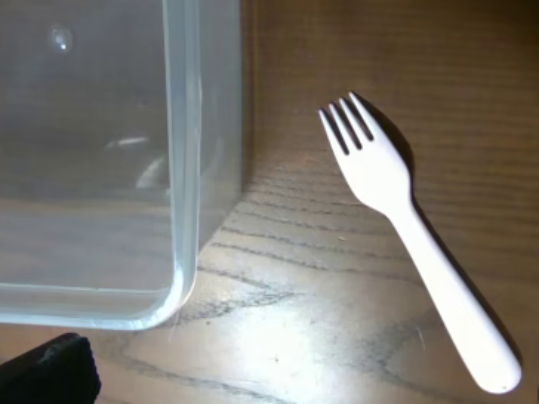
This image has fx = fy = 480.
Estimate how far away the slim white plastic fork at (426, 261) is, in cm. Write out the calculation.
Real size ≈ 15.8 cm
Edges: (337, 105), (502, 393)
Apparent size = √((502 − 337)² + (393 − 105)²) = 332 px
Depth = focal length × real size ÷ apparent size = 480 × 15.8 ÷ 332 = 22.8 cm
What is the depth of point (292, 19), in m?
0.21
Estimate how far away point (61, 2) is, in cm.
21.8
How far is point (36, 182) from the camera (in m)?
0.24
